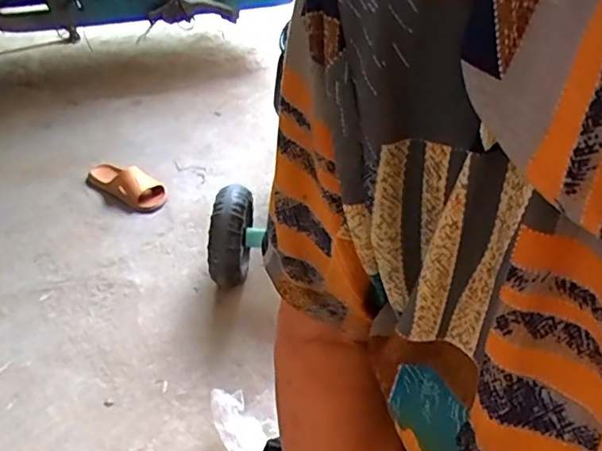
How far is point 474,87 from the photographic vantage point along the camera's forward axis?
18.7 cm

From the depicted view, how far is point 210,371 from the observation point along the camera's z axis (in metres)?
0.916

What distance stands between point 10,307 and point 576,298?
3.573 feet

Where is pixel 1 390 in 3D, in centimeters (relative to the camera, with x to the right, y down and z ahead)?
(-48.3, 26.6, 88.5)

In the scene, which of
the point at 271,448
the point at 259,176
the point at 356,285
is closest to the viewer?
the point at 356,285

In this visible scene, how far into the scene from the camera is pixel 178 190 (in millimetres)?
1374

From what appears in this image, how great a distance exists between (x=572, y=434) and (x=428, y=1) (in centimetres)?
17.1

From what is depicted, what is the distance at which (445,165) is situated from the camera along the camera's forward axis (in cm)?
21.4

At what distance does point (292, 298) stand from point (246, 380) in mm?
617

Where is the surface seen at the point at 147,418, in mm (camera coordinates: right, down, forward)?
(-235, 295, 838)

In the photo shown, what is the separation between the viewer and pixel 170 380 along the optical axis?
2.954 ft

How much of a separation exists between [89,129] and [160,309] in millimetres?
893

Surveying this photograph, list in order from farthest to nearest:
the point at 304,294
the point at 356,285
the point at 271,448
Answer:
the point at 271,448 → the point at 304,294 → the point at 356,285

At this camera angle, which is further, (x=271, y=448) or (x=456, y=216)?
(x=271, y=448)

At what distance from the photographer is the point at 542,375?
0.210 meters

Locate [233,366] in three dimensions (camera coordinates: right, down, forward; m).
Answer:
(-0.113, 0.235, 0.916)

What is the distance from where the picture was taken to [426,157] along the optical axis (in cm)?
21.9

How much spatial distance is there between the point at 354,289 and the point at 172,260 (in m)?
0.907

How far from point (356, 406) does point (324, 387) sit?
0.021m

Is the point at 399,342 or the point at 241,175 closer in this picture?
the point at 399,342

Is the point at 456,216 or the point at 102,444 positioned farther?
the point at 102,444

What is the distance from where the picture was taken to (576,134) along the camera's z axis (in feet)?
0.513

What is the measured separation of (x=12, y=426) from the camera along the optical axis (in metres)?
0.822
